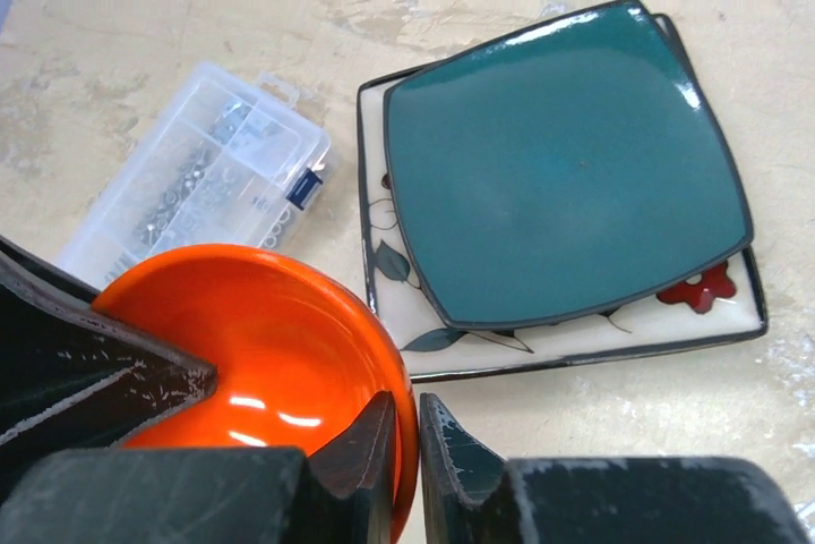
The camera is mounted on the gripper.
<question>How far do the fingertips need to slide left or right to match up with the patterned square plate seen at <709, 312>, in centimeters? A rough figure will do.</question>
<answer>right 16 cm</answer>
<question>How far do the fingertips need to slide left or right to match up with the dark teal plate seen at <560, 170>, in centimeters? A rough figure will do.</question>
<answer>right 9 cm</answer>
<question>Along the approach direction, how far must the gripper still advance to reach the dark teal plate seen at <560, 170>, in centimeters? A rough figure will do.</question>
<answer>17 cm</answer>
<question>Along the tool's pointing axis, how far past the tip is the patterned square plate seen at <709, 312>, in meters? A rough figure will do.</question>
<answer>0.09 m</answer>
